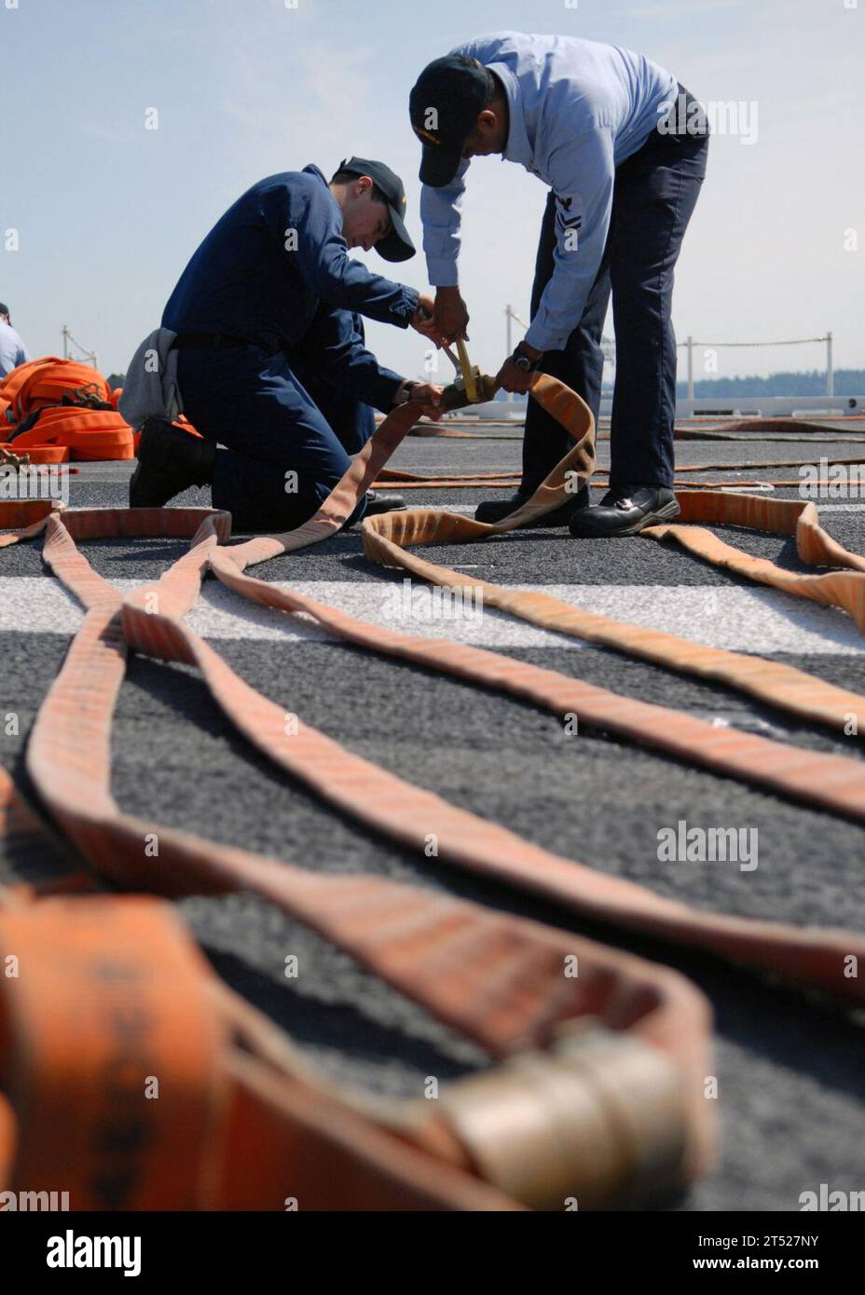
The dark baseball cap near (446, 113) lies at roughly 471.1 cm from the camera.
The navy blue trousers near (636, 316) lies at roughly 496.8 cm from the camera.
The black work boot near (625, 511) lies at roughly 489.8 cm from the camera.
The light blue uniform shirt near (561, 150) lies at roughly 472.6 cm from the camera.
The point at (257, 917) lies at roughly 256.1 cm from the camera.
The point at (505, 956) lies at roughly 241.2 cm from the camera.
